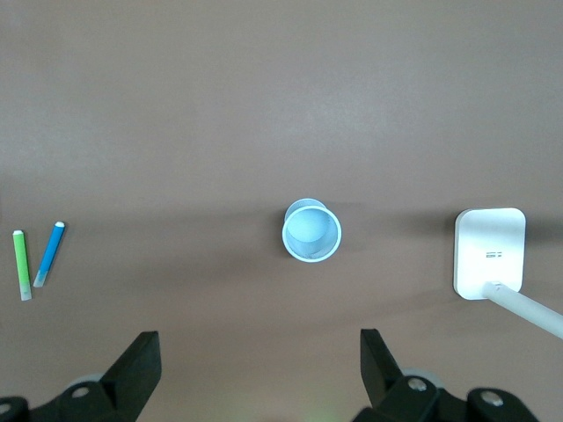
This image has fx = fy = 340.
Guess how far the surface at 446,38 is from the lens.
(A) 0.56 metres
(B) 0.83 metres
A
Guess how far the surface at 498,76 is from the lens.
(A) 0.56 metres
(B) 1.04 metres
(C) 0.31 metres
A
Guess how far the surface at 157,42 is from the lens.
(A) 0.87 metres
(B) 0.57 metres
B
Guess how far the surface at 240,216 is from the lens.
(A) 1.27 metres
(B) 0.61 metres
B
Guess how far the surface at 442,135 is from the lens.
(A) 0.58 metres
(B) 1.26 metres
A
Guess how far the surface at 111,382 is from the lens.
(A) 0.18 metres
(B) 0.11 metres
B
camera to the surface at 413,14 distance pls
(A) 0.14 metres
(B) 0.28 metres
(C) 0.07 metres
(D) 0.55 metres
D
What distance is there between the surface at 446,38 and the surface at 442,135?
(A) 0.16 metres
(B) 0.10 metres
A
